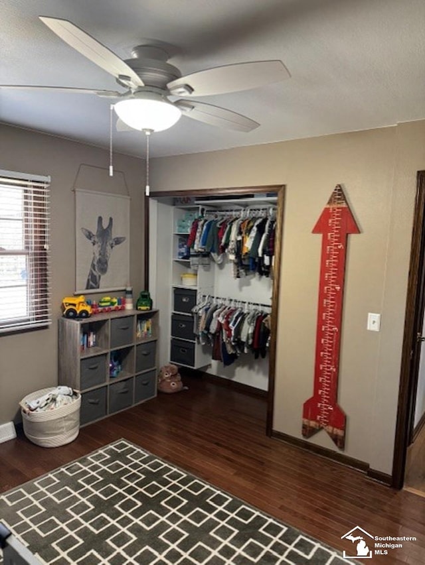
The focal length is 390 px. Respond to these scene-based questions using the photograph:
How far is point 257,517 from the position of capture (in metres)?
2.34

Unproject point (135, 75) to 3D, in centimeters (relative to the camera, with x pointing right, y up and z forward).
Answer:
(-28, 76, 143)

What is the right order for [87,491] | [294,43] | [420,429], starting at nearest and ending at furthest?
[294,43] < [87,491] < [420,429]

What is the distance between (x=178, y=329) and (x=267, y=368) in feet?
3.65

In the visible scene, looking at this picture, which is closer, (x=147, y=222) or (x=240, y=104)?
(x=240, y=104)

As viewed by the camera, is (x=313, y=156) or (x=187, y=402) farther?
(x=187, y=402)

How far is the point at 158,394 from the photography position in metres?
4.21

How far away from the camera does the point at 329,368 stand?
9.87 ft

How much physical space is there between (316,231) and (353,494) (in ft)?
6.18

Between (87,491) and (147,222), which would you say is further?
(147,222)

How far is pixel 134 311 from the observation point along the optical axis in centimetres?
392

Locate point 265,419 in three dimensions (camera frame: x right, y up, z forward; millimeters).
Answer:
(511, -1310, 3709)

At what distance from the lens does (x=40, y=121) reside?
2891 millimetres

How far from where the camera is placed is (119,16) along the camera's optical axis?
1466 mm

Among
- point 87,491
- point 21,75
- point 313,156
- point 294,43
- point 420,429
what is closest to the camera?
point 294,43

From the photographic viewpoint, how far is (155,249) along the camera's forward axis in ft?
14.1

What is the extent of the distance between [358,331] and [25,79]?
2656mm

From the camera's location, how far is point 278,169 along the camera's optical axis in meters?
3.20

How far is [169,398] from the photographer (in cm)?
412

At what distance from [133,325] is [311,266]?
5.95 ft

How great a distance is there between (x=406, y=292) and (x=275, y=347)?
3.79 feet

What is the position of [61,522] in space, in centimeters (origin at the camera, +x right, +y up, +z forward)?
(-87, -139, 224)

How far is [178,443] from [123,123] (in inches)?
96.5
